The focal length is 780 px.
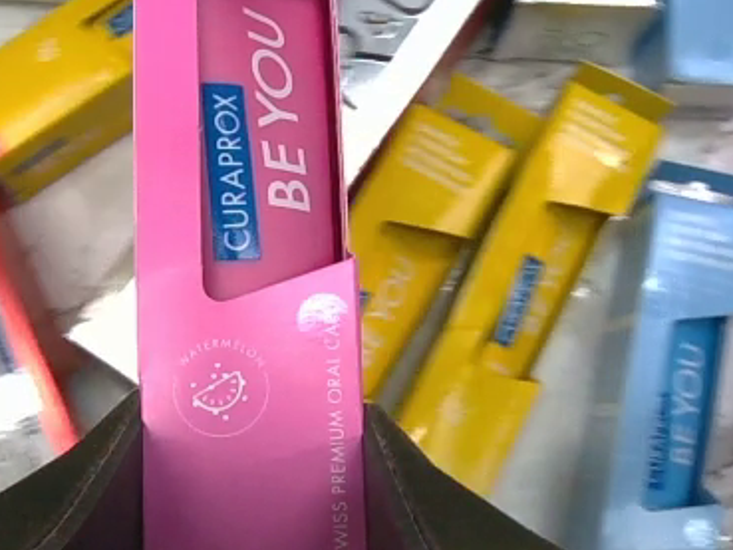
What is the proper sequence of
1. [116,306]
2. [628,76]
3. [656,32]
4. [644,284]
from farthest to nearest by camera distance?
[628,76], [656,32], [644,284], [116,306]

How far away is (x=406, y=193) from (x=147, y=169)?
0.477ft

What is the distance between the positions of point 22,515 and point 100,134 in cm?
21.7

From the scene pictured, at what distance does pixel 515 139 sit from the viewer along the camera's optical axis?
28.7cm

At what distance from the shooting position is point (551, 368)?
0.287m

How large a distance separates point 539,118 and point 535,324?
7.4 centimetres

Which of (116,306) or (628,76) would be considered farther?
(628,76)

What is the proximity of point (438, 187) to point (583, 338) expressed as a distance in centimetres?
8.1

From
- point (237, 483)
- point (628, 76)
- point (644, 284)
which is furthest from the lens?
point (628, 76)

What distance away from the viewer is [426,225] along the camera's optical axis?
0.259 meters

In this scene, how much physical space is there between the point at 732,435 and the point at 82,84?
0.259 meters

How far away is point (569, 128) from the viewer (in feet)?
0.871

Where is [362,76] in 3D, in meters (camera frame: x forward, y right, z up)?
(0.258, -0.002, 0.064)

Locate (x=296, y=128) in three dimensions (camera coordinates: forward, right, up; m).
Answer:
(0.137, -0.012, 0.025)

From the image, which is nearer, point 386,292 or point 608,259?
point 386,292

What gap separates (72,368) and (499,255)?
0.148 m

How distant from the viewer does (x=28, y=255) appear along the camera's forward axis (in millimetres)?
277

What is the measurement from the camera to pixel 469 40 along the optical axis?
286 mm

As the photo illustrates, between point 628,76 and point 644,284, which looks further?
point 628,76

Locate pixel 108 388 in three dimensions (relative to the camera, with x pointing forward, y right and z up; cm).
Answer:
(26.3, -9.0, -3.9)

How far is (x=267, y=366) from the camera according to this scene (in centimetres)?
12.1

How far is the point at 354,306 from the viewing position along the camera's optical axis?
0.125 meters

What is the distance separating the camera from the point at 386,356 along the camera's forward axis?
0.262 m
